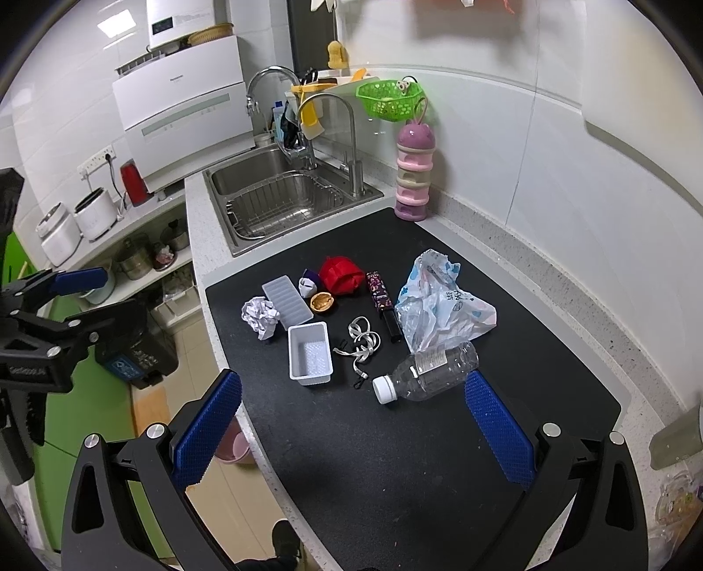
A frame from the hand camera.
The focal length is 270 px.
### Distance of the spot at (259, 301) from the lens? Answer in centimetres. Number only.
39.2

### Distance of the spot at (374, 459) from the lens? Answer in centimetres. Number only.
27.6

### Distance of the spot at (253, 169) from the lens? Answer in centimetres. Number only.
105.3

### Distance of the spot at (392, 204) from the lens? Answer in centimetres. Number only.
62.6

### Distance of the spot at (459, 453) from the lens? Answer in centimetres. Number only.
26.9

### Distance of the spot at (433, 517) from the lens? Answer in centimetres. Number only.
22.0

